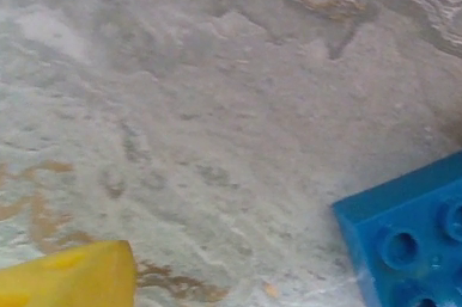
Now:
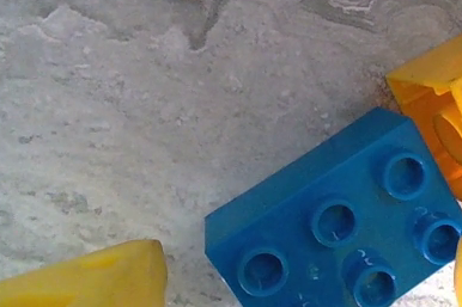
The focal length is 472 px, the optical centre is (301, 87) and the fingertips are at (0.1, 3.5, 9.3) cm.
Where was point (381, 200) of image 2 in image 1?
out of view
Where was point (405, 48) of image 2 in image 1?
out of view
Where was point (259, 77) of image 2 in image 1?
[380, 89]
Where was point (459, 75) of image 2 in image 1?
out of view
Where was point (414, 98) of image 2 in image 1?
out of view
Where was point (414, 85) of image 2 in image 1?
out of view
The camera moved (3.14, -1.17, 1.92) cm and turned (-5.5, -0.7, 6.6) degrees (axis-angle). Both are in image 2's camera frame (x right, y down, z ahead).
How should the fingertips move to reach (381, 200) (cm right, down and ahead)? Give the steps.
In image 1: out of view, so can't triangulate
Depth by eye ≈ 9.2 cm
Right of the camera = (x - centre x) · depth / focal length = (381 - 301) · 9.2 / 472 = 1.6 cm
Down from the camera = (y - centre y) · depth / focal length = (200 - 87) · 9.2 / 472 = 2.2 cm
Offset = (right, down, depth) - fingertips = (1.6, 2.2, 9.2) - (0.1, 3.5, 9.3) = (1.5, -1.3, -0.1) cm
Between the fingers? maybe
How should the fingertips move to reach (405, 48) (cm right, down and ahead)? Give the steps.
In image 1: out of view, so can't triangulate
Depth by eye ≈ 11.2 cm
Right of the camera = (x - centre x) · depth / focal length = (405 - 301) · 11.2 / 472 = 2.5 cm
Down from the camera = (y - centre y) · depth / focal length = (48 - 87) · 11.2 / 472 = -0.9 cm
Offset = (right, down, depth) - fingertips = (2.5, -0.9, 11.2) - (0.1, 3.5, 9.3) = (2.4, -4.4, 1.9) cm
Between the fingers? no
